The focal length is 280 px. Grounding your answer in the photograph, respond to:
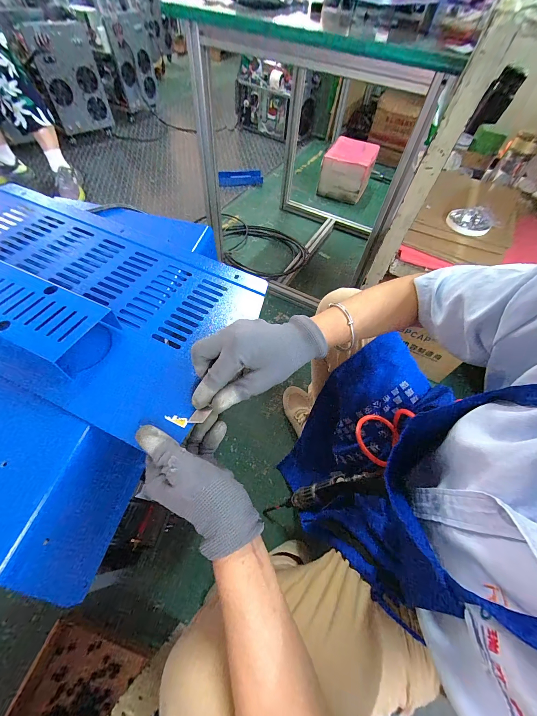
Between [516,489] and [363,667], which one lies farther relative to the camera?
[363,667]

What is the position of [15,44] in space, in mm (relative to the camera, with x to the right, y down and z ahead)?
(-1355, -1675, 1475)

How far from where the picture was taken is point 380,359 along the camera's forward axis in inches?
19.48

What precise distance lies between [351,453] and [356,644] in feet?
0.91

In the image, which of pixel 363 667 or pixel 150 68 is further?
pixel 150 68

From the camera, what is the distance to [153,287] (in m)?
0.39

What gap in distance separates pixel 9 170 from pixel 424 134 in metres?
1.88

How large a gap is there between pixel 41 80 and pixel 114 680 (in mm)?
2494

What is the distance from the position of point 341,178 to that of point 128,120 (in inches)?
62.42

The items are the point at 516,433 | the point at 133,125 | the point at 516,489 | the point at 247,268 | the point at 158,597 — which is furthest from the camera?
the point at 133,125

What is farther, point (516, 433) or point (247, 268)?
point (247, 268)

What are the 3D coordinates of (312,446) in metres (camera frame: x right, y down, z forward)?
(0.106, 0.212, 0.663)

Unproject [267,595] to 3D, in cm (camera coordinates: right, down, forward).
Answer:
(-0.1, 19.8, 22.9)

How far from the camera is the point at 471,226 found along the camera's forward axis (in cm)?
66.3

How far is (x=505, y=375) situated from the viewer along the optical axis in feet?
0.91

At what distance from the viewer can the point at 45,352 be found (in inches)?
10.78

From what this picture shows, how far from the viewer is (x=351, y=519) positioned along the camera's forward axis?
0.43 meters

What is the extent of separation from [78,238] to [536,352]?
0.59 metres

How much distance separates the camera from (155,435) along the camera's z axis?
26.5 centimetres

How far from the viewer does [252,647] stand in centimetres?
20.8

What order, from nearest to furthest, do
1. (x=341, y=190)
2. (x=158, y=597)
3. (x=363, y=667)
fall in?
(x=363, y=667), (x=158, y=597), (x=341, y=190)

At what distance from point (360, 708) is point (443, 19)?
1.11 meters

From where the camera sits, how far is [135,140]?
6.082 feet
